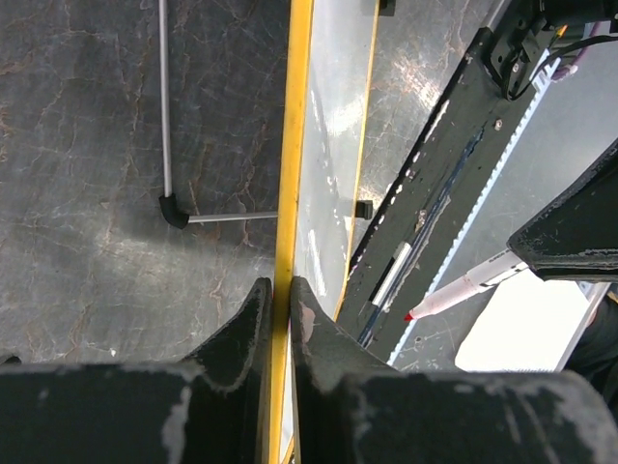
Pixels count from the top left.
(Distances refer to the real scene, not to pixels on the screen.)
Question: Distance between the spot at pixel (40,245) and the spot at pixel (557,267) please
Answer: About 262 mm, straight-line.

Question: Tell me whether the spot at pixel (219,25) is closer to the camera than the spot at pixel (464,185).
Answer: Yes

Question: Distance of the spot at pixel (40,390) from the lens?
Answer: 32 mm or so.

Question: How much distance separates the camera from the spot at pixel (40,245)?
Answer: It's 239 mm away.

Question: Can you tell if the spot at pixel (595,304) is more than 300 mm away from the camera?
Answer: Yes

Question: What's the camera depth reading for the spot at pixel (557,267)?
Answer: 148 mm from the camera.

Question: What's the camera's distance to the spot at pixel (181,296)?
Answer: 301 mm or so.

